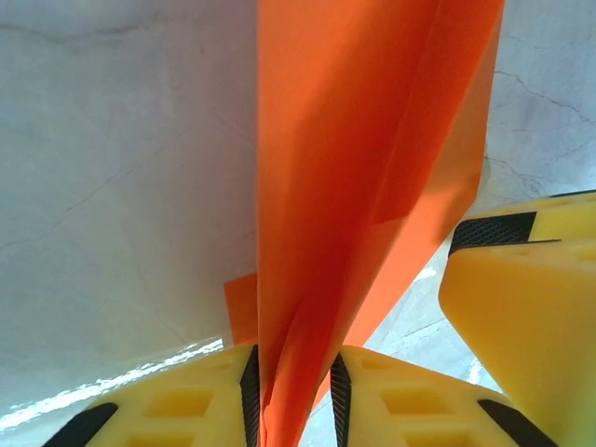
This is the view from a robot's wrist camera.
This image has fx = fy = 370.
measured depth of pixel 271,196: 3.3 inches
pixel 307,253 distance from the bright orange paper plane at 363,140: 1.2 inches
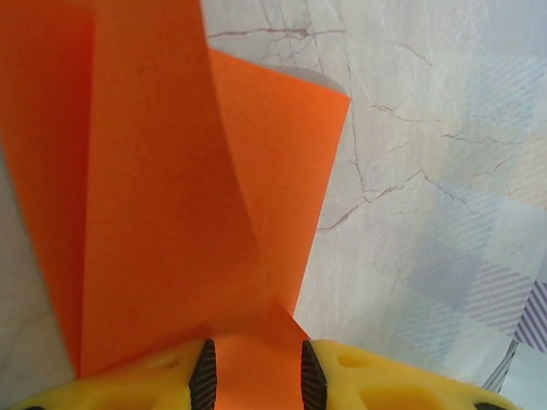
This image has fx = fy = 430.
measured depth of pixel 452,166: 6.7 inches
the paper at 173,199 distance from pixel 36,376: 1.4 inches
